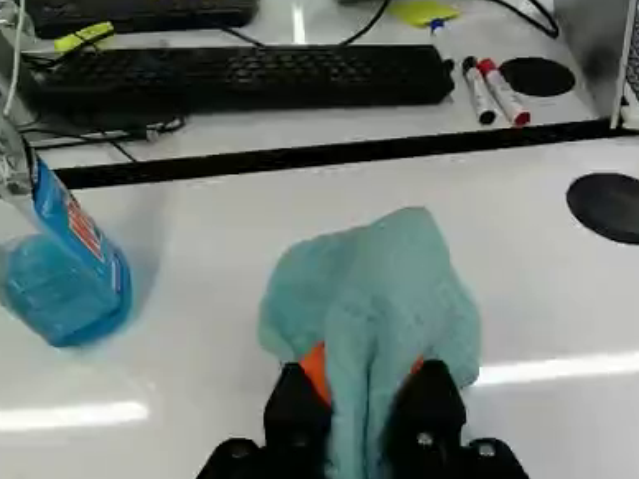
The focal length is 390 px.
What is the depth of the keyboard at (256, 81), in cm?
40.8
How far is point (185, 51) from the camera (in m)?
0.46
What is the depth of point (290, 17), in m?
0.58
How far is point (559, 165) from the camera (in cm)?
38.0
